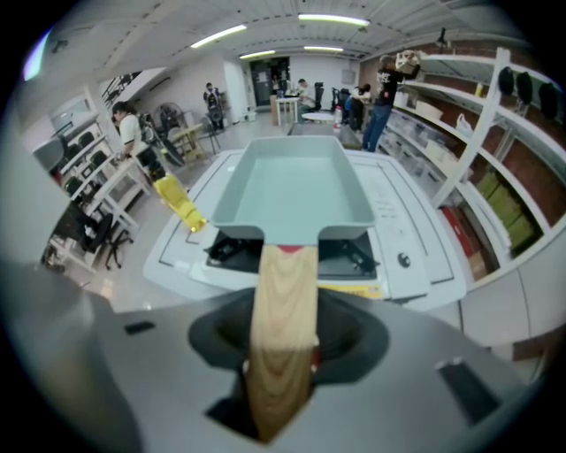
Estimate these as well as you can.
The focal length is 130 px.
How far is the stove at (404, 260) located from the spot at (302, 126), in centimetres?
151.7
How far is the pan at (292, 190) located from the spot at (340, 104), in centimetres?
557.8
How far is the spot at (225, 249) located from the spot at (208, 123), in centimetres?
326.6
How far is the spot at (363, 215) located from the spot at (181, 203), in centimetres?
30.8
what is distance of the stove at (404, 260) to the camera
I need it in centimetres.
14.0
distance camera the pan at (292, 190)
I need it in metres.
0.159
